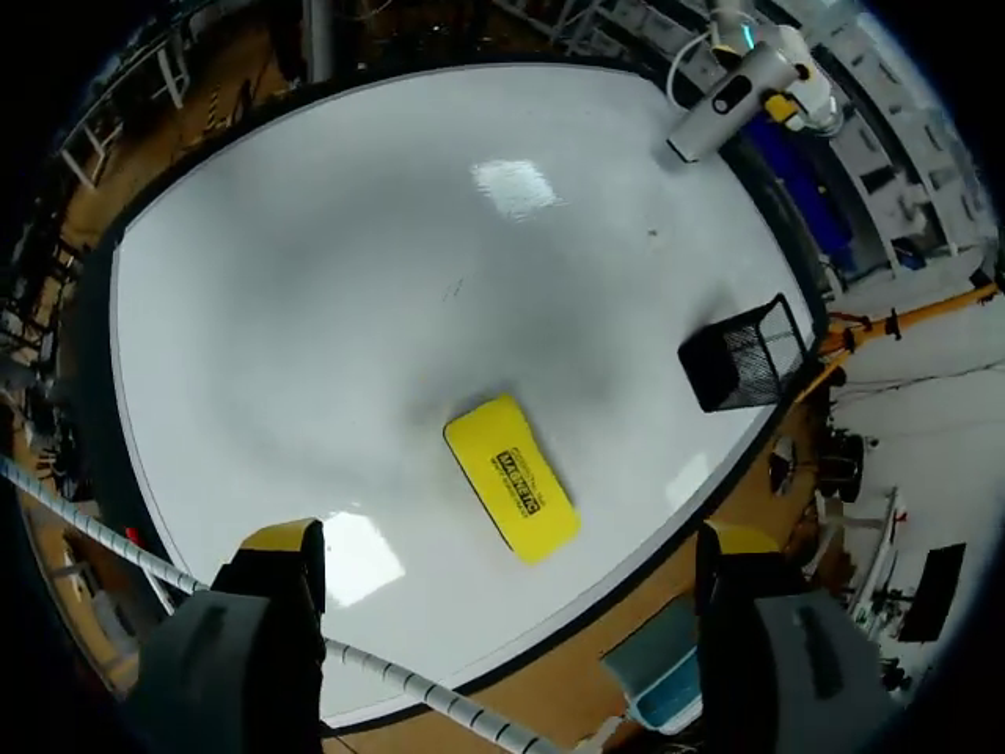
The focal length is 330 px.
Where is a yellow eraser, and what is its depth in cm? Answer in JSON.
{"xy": [493, 446], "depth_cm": 20.2}
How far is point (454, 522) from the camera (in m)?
0.214
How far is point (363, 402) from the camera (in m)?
0.210
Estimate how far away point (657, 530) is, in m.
0.253
